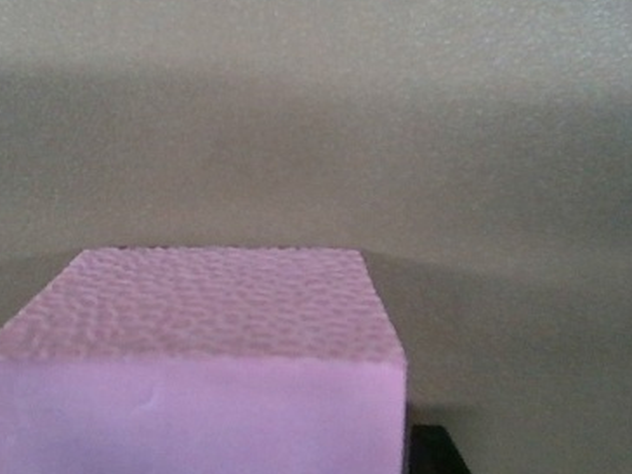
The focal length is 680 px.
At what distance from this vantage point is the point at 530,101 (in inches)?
5.42

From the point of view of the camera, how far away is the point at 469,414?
157 mm

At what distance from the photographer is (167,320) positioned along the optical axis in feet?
0.335

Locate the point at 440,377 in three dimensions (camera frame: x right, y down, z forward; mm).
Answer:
(27, 31, 154)

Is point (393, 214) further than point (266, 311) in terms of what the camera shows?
Yes

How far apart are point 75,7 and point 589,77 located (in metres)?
0.103

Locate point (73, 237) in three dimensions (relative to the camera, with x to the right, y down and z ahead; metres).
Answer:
(-0.052, 0.000, 0.141)

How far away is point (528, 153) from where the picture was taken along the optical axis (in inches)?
5.54

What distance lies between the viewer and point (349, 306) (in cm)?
11.1

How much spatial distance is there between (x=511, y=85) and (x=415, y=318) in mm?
53

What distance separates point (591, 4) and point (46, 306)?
0.115 m

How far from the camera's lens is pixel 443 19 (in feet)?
0.433

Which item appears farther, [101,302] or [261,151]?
[261,151]

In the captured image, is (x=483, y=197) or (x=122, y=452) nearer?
(x=122, y=452)

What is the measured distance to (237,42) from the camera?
13.1cm

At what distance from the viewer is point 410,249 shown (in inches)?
5.72

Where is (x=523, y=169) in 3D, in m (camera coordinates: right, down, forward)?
(0.042, -0.014, 0.142)

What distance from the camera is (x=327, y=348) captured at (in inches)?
3.68

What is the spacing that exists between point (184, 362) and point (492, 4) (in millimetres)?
91

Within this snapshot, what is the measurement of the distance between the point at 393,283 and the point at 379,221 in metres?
0.014
